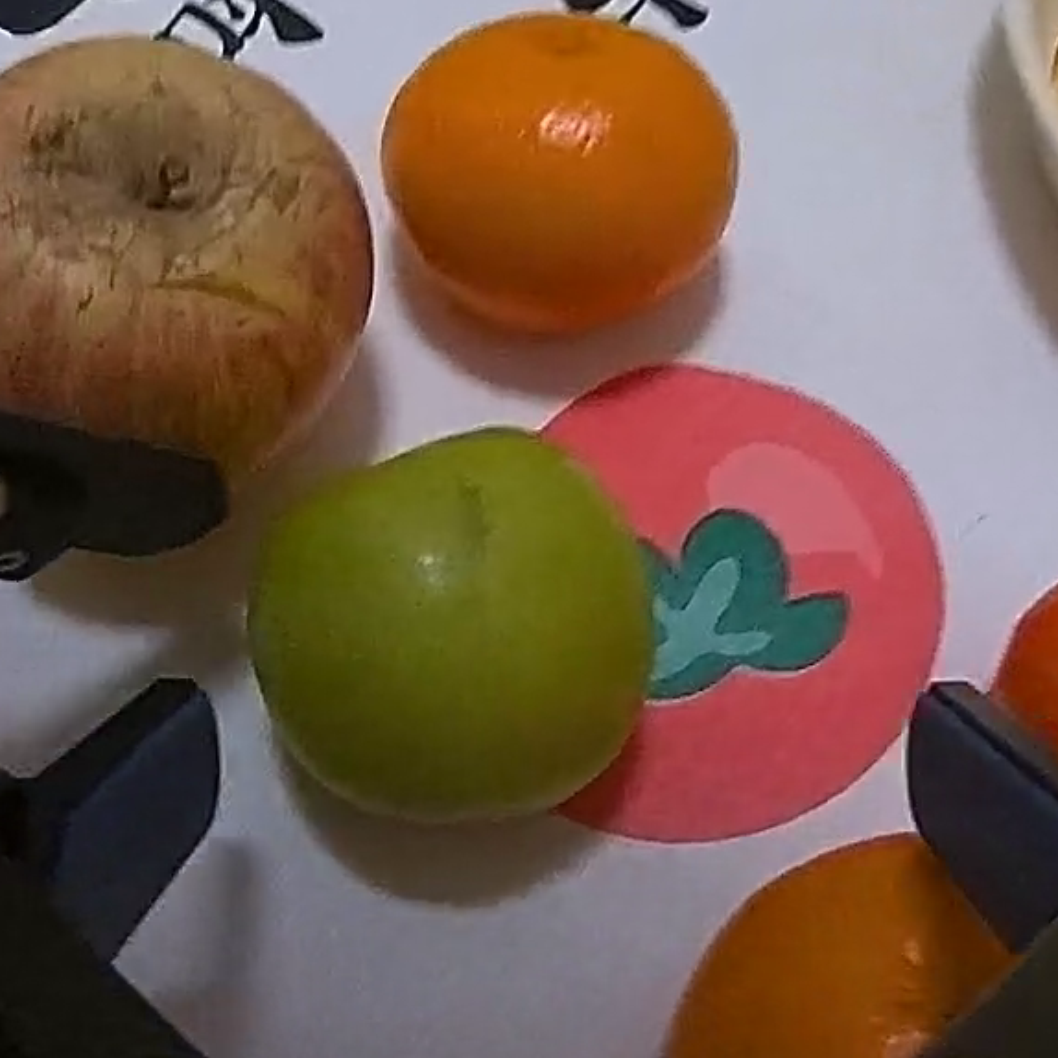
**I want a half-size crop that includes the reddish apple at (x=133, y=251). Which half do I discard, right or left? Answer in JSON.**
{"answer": "right"}

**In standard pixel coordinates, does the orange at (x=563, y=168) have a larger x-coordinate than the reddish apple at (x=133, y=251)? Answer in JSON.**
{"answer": "yes"}

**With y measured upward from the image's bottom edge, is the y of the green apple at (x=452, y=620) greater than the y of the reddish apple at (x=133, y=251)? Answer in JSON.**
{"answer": "no"}

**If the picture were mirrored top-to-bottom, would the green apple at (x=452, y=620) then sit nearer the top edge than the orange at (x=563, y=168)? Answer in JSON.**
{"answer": "yes"}

